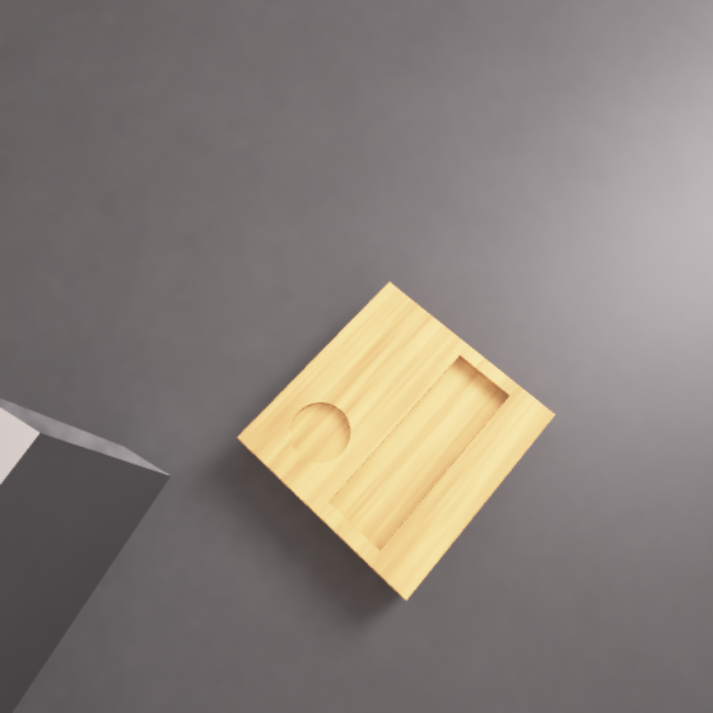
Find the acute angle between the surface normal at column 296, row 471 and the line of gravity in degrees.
0 degrees
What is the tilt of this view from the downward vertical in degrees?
19 degrees
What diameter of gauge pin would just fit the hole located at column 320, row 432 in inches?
1.2 in
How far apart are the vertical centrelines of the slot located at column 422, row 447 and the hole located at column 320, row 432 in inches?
2.1 in
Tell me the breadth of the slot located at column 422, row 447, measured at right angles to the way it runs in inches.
1.3 in
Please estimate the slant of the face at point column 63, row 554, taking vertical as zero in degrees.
0 degrees
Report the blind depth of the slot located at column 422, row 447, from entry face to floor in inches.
0.2 in
